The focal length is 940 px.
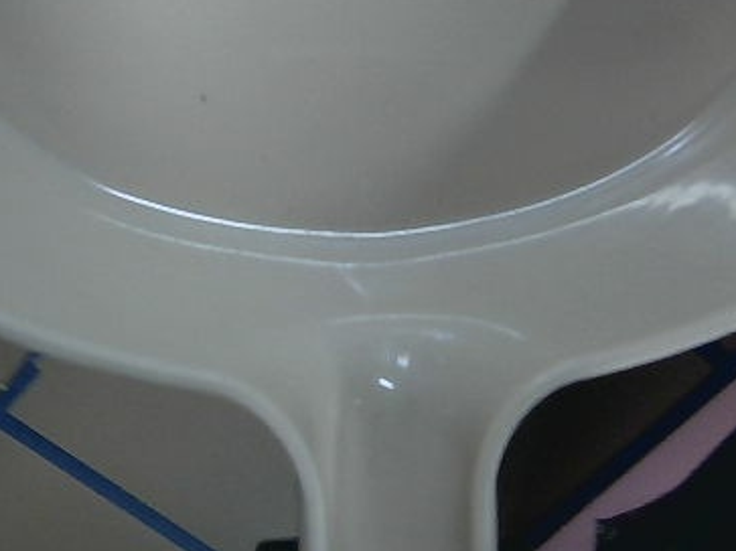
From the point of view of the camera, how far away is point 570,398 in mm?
435

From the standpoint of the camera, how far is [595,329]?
0.16 meters

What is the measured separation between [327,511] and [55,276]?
0.07 meters

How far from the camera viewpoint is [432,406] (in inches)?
6.18

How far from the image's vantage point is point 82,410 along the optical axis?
1.432ft

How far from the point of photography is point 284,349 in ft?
0.55

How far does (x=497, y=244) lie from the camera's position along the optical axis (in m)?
0.19

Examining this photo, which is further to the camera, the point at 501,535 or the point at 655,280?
the point at 501,535

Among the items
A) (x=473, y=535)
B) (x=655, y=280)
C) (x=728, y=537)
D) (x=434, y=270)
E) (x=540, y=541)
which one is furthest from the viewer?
(x=540, y=541)

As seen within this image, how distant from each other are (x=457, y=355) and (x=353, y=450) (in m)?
0.02

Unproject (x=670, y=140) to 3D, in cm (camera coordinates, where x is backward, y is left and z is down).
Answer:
(-20.0, -6.3, -2.8)

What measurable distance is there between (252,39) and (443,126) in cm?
4.5

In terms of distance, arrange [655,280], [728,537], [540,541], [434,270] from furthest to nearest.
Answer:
1. [540,541]
2. [728,537]
3. [434,270]
4. [655,280]

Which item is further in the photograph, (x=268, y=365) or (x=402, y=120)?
(x=402, y=120)

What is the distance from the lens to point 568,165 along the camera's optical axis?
205 millimetres

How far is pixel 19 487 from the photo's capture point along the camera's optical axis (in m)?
0.45

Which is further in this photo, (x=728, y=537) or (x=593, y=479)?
(x=593, y=479)

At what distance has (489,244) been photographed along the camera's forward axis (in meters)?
0.19

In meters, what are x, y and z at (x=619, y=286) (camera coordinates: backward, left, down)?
(-0.169, -0.044, 0.002)

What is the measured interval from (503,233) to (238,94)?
2.51 inches

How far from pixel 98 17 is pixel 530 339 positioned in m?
0.11

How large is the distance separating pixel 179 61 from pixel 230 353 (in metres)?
0.07

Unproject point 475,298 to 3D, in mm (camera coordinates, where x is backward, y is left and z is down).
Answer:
(-176, -20, 4)
